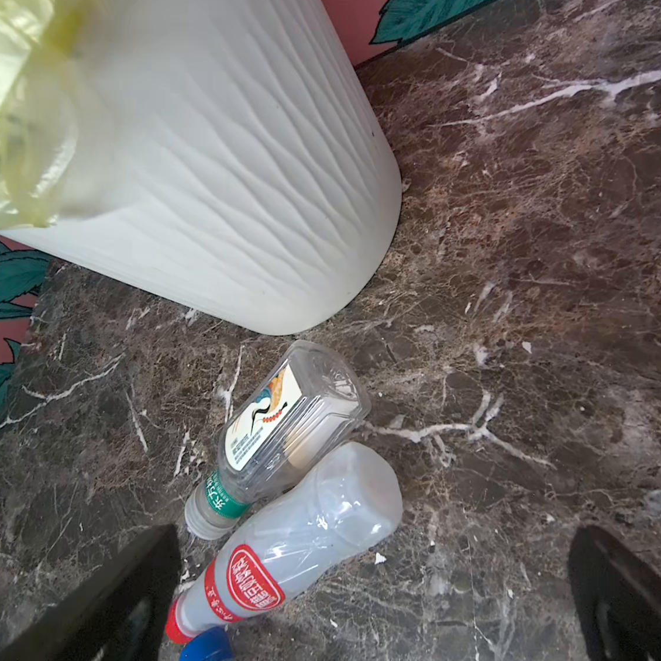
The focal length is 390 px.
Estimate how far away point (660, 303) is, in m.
0.23
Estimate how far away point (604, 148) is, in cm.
27.8
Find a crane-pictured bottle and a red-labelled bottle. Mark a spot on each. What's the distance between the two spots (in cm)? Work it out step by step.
Crane-pictured bottle: at (289, 422), depth ≈ 25.0 cm
Red-labelled bottle: at (295, 543), depth ≈ 23.1 cm
Difference in the image plane ≈ 6.2 cm
Depth difference = 25.0 - 23.1 = 1.9 cm
Total distance = sqrt(difference in the image plane^2 + depth difference^2) = sqrt(6.2^2 + 1.9^2) = 6.5 cm
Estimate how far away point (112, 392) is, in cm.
46.4
